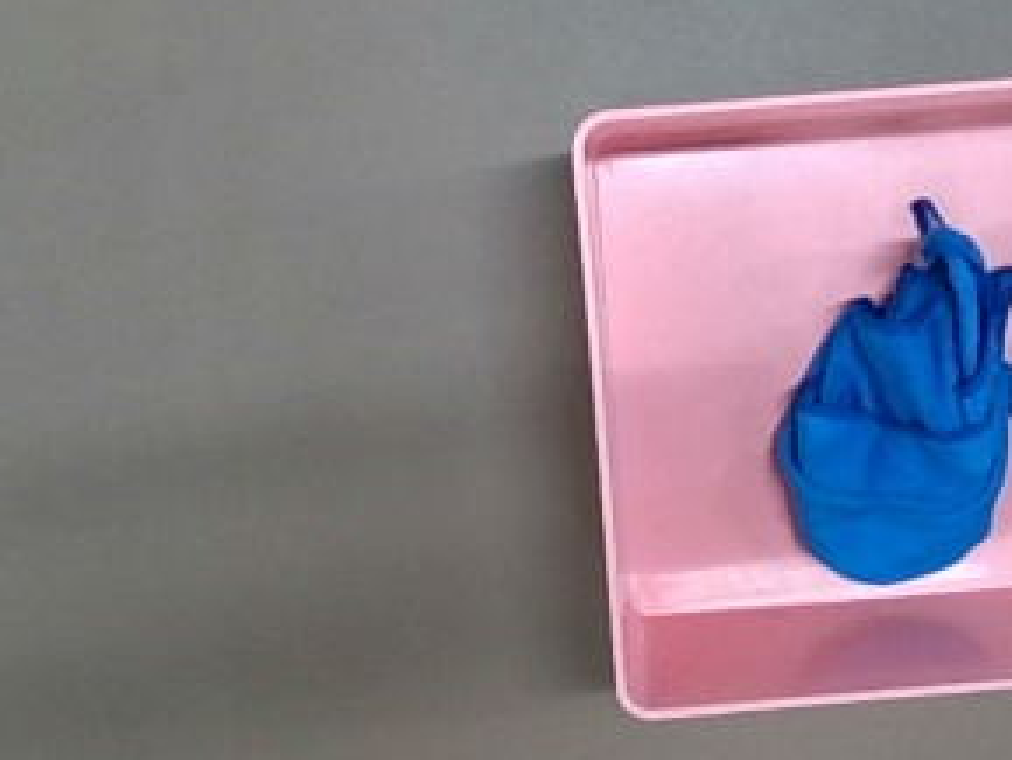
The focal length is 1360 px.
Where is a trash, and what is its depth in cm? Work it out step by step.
Position in the image: (898, 432)
Endpoints: (833, 567), (997, 266)
Size in the image = sqrt((997 - 833)^2 + (567 - 266)^2) = 343 px
Actual size ≈ 15.3 cm
Distance from the camera = focal length * actual size / size in the image = 1360 * 15.3 / 343 = 60.7 cm
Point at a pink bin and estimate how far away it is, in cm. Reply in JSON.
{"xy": [989, 656], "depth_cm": 56.6}
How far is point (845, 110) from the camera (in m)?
0.536
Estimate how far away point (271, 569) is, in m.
0.638
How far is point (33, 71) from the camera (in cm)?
59.7
